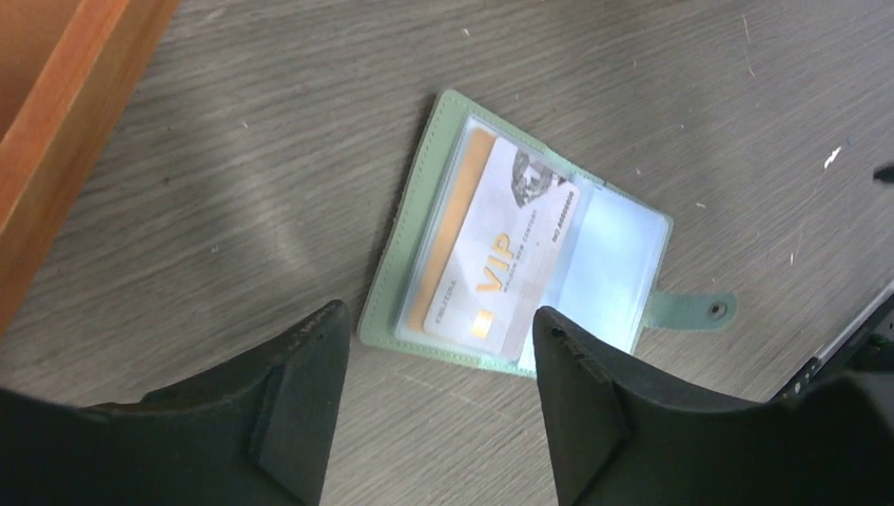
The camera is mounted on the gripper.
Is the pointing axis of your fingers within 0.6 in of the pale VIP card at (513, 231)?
no
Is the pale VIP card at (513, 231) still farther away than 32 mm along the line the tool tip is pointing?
yes
